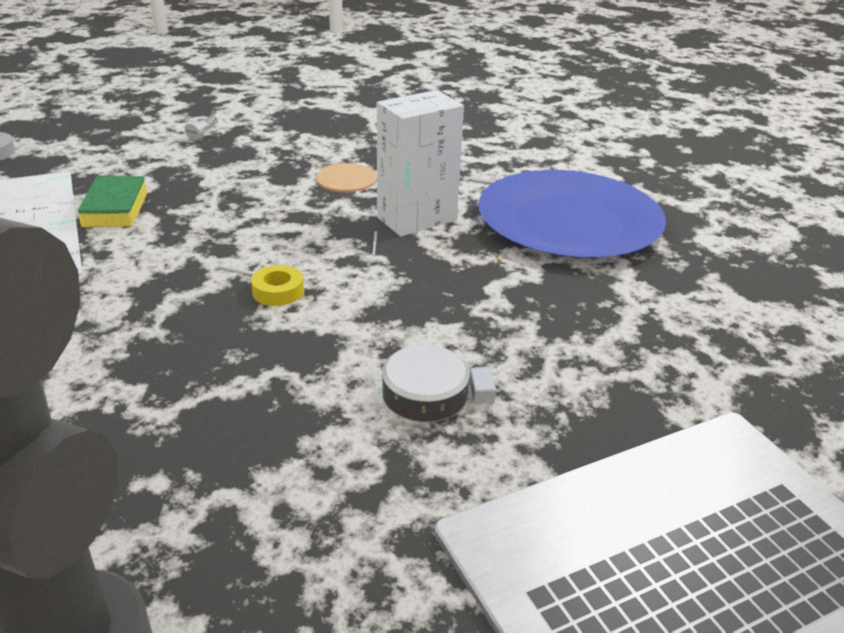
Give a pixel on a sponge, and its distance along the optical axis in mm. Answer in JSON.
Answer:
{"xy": [112, 201], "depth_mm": 1076}

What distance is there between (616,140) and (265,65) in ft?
2.35

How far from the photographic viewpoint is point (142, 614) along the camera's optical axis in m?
0.56

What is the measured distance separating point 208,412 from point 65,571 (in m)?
0.30

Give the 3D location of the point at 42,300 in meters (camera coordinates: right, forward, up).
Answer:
(-0.186, 0.400, 0.008)

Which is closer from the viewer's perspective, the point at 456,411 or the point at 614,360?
the point at 456,411

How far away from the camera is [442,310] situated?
93.8 centimetres

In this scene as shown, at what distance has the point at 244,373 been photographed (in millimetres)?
835

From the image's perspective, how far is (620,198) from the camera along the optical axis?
115.9cm

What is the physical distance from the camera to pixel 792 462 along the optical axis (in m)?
0.73

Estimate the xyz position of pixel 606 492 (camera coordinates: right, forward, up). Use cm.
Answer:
(15.8, 69.9, -15.1)

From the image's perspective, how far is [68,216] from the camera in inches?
43.04

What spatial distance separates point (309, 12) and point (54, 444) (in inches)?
67.04

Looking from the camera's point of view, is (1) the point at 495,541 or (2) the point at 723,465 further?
(2) the point at 723,465

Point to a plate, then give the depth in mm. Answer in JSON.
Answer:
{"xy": [571, 213], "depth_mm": 1135}

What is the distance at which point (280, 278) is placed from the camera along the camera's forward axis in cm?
96.8

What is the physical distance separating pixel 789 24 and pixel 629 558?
1770mm

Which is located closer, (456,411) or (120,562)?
(120,562)

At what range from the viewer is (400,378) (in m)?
0.78
